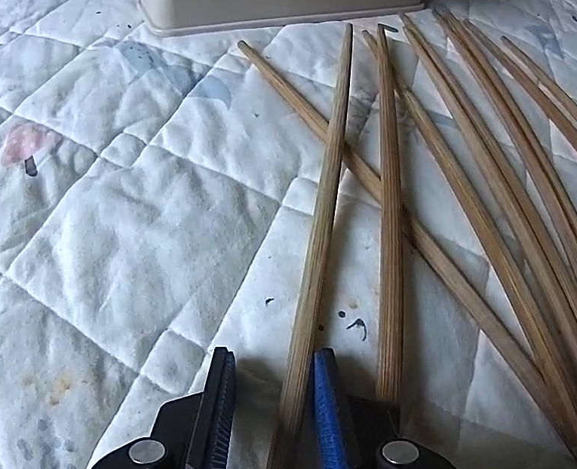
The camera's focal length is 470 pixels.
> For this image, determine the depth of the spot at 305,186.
It's roughly 172 mm from the lens.
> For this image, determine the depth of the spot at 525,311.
It's roughly 140 mm from the lens.
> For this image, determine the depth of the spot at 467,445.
It's roughly 118 mm from the lens.
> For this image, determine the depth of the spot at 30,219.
It's roughly 151 mm from the lens.
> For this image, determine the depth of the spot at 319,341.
It's roughly 132 mm from the lens.
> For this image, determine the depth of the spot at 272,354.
It's roughly 130 mm from the lens.
